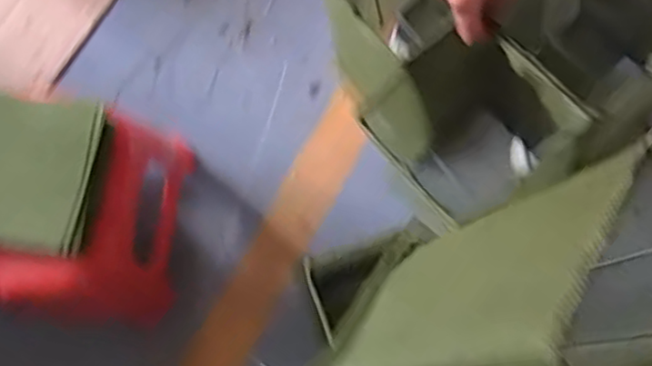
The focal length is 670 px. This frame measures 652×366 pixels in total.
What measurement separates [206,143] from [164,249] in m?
0.19

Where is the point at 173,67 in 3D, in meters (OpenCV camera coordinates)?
(-0.263, -0.199, 1.156)

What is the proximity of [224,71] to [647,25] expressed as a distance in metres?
0.67

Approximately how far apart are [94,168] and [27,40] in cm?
48.0

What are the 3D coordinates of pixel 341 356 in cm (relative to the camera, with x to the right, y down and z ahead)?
(1.1, 12.3, 47.2)

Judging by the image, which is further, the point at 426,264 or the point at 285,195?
the point at 285,195

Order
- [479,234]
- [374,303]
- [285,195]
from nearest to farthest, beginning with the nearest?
[479,234] → [374,303] → [285,195]

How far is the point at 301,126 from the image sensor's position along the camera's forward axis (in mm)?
1136

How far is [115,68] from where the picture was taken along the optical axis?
114.3cm

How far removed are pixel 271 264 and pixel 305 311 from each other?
0.11m

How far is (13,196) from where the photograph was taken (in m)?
0.81

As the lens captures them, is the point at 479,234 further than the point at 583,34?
No

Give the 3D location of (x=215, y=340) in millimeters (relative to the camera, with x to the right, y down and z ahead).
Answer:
(-186, 263, 1113)

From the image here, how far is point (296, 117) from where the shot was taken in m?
1.14

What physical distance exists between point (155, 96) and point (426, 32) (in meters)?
0.51

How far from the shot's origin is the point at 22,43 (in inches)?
45.38

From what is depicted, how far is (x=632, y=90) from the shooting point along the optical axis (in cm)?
54.3

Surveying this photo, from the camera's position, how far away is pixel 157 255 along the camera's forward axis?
3.389 ft

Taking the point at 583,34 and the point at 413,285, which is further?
the point at 583,34

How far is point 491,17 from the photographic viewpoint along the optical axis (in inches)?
22.15

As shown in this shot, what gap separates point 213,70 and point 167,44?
0.09 meters

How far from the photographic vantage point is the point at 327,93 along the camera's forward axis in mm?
1146

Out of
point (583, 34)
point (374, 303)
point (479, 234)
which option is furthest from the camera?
point (583, 34)
